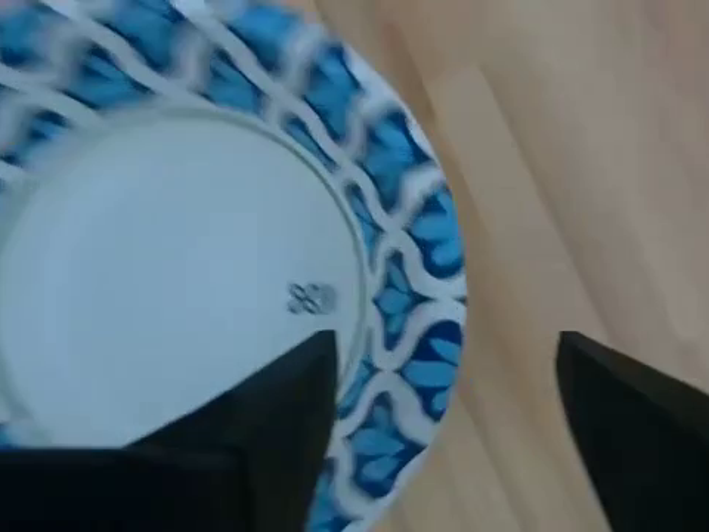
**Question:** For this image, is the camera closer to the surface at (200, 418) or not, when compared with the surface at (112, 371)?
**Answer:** yep

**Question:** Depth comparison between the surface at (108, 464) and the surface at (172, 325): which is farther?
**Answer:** surface at (172, 325)

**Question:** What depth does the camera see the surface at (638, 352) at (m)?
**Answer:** 0.162

